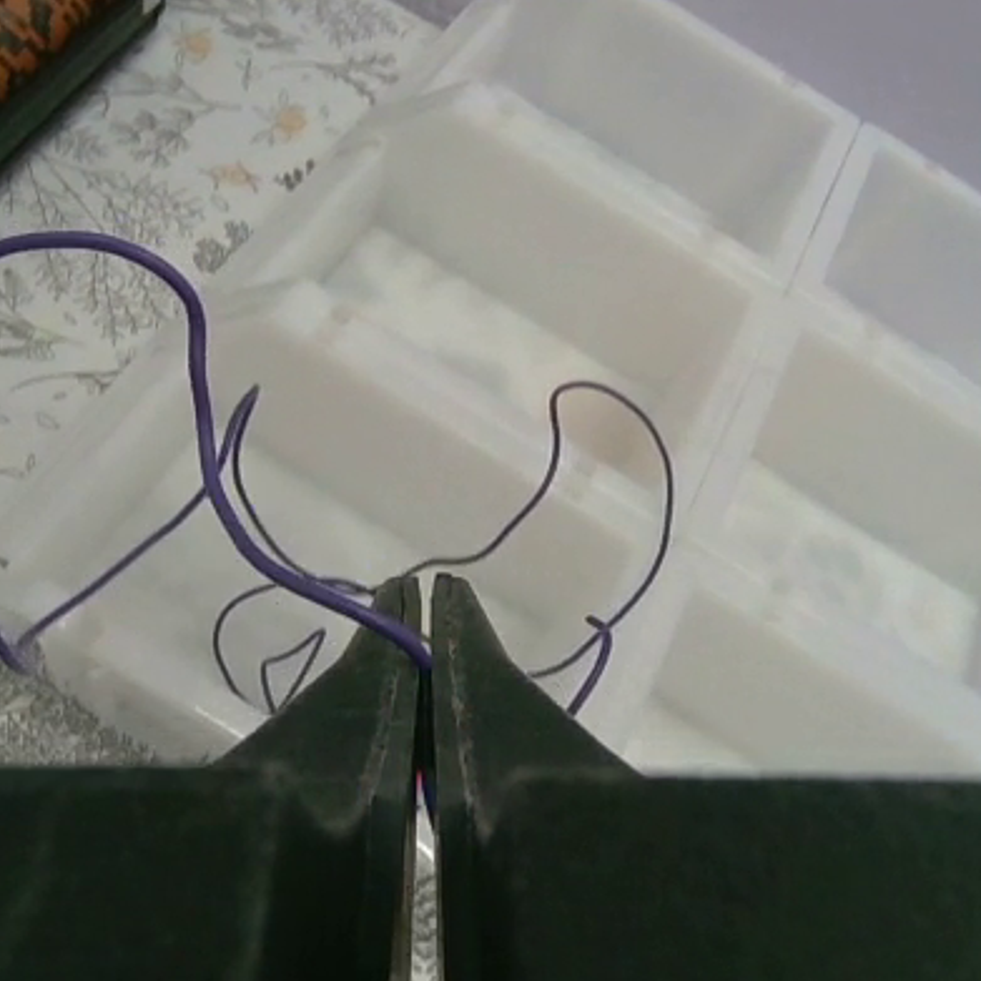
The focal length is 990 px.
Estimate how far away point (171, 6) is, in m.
0.456
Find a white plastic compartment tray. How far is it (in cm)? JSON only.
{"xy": [590, 43], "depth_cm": 44.5}
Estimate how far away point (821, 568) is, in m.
0.405
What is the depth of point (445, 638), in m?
0.114
